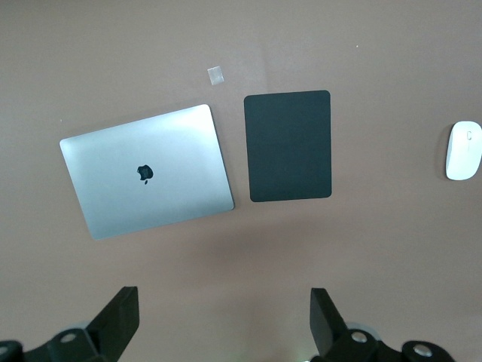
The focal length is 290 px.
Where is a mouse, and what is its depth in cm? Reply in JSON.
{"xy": [463, 151], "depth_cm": 54.7}
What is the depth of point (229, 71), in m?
0.54
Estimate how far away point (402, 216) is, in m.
0.59
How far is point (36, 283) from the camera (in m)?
0.63
